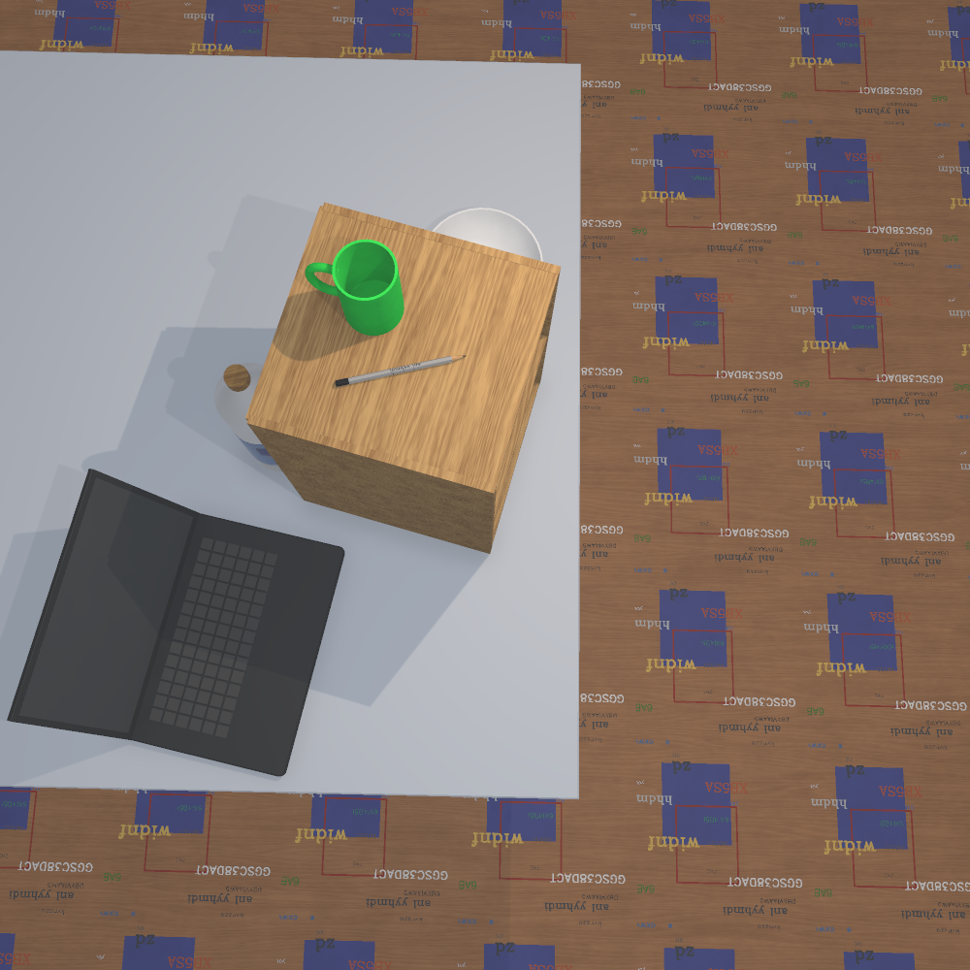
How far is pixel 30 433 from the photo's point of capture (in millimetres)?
1642

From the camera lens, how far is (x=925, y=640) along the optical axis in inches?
87.99

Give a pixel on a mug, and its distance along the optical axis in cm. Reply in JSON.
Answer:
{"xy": [364, 279], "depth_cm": 125.1}

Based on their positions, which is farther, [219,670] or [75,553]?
[219,670]

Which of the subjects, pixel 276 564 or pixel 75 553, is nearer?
pixel 75 553

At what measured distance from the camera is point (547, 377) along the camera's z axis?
166.6 cm

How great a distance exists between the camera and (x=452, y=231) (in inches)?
66.34

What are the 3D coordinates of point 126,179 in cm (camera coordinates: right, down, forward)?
(-55.9, -47.5, 173.3)

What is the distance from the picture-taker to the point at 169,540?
156.0 cm

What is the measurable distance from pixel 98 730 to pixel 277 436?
1.747 feet

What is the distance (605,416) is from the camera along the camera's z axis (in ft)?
7.658

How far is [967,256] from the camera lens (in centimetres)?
241.9

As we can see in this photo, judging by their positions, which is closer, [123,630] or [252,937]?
[123,630]

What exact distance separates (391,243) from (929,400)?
1.503m

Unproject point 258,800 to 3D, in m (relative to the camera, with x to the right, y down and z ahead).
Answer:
(-0.440, 0.613, 2.159)

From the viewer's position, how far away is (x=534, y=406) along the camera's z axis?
165.6 centimetres

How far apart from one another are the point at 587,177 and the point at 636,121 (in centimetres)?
17.7

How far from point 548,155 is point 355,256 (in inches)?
26.25
